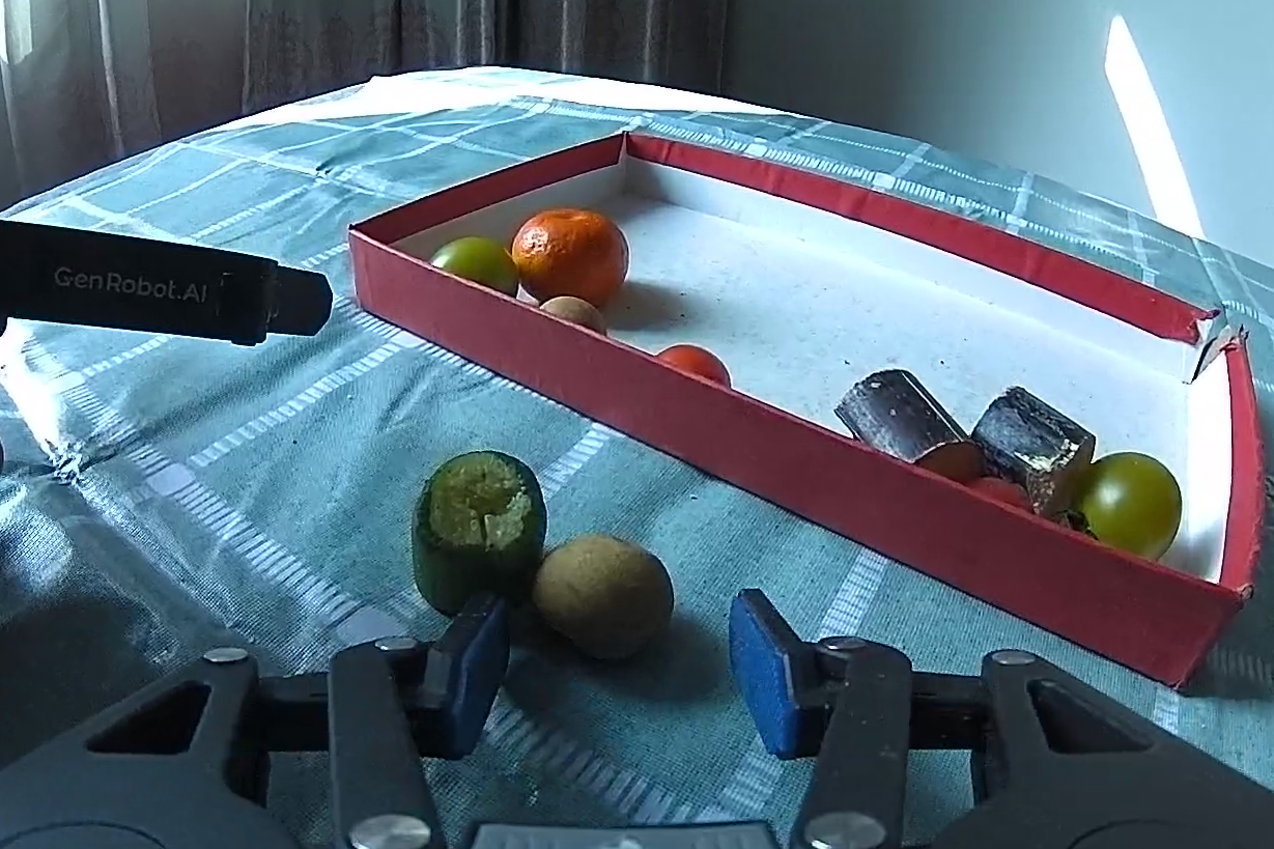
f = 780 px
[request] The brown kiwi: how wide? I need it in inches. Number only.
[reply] 1.2
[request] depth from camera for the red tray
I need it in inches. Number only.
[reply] 7.0
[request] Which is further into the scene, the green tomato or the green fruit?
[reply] green fruit
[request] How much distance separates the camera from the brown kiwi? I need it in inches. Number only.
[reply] 6.1
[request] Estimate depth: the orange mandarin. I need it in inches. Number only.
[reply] 10.9
